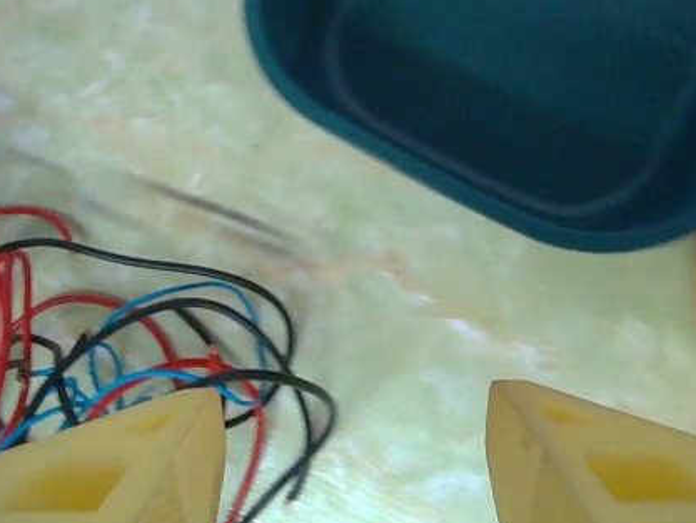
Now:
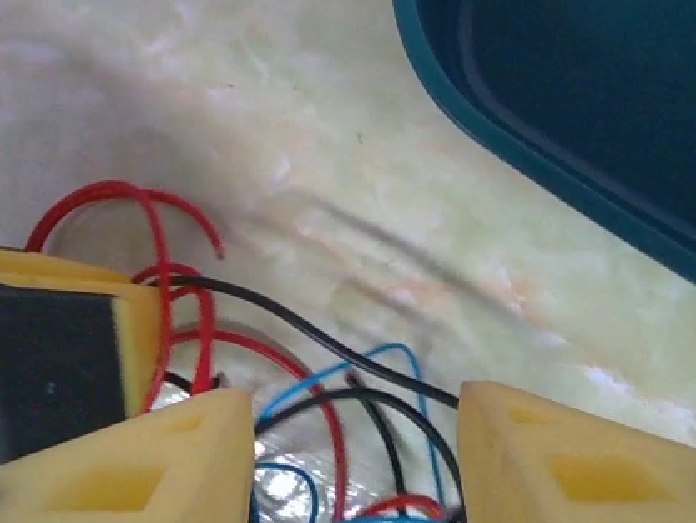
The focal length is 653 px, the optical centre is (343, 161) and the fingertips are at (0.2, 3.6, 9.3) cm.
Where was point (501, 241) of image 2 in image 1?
[375, 221]
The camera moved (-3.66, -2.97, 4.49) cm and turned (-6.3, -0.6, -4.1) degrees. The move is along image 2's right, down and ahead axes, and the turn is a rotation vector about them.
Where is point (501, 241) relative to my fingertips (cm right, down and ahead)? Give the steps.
Match in image 1: (375, 221)
Lens distortion: small
Without the rotation = (375, 221) rotated by (6.3, 0.6, 4.1) degrees = (380, 151)
Disparity in x = 380 - 501 = -121 px
Pixels from centre = 380 - 343 = 37 px
Depth = (focal length * move right - pixels from centre * move ahead) / disparity = (653 * (-3.66) - 37 * 4.49) / (-121) = (-2389.98 - 166.13) / (-121) = -2556.11 / (-121) = 21.1 cm
Right of the camera = (x - centre x) * depth / focal length = (501 - 343) * 21.1 / 653 = 5.1 cm
Down from the camera = (y - centre y) * depth / focal length = (241 - 161) * 21.1 / 653 = 2.6 cm
Offset = (right, down, depth) - fingertips = (5.1, 2.6, 21.1) - (0.2, 3.6, 9.3) = (4.9, -1.0, 11.8) cm
If I closed now, would that point be between the fingertips? no
